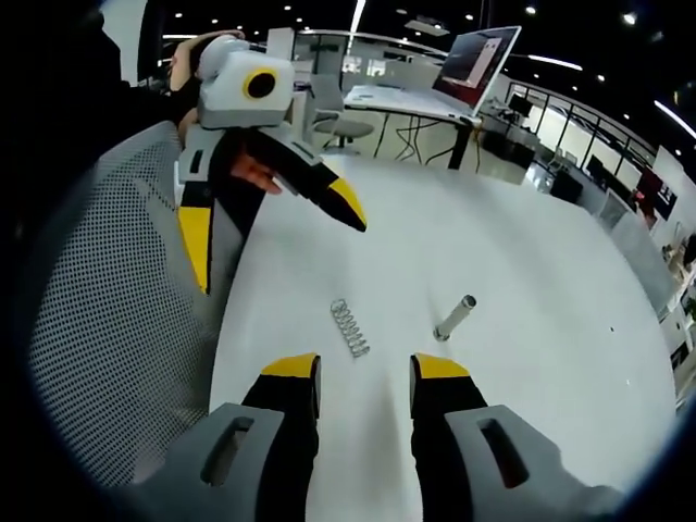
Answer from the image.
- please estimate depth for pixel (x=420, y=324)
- 20.5 cm
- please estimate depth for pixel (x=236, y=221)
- 25.4 cm
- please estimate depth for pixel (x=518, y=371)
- 17.0 cm
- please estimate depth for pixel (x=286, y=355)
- 16.8 cm
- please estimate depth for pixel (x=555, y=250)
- 33.9 cm
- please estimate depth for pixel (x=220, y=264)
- 21.2 cm
